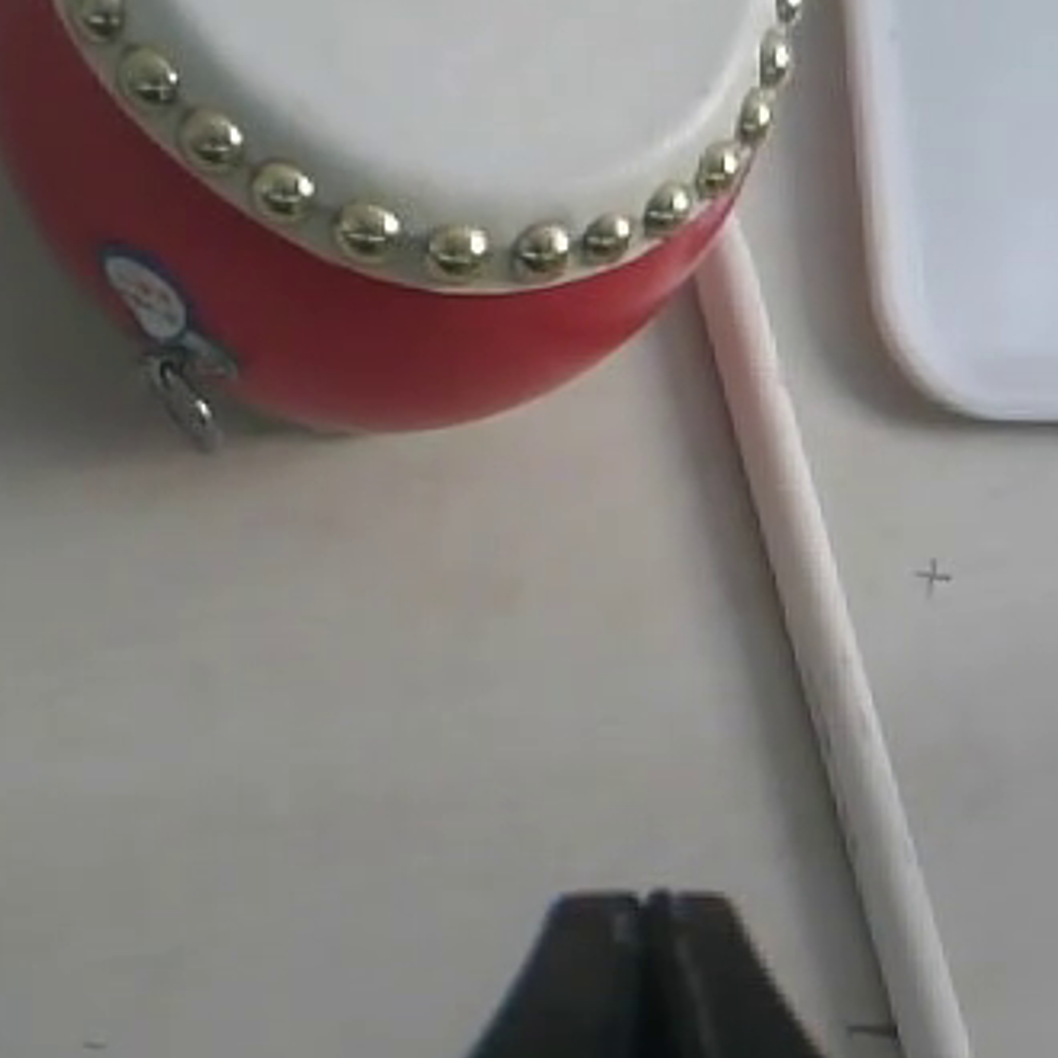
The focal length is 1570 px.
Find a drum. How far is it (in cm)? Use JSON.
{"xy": [379, 155], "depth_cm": 22.9}
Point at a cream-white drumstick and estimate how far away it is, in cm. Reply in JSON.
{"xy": [729, 290], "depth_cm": 36.7}
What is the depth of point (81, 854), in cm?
29.8
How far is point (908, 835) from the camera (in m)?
0.364
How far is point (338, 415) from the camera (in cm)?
28.1
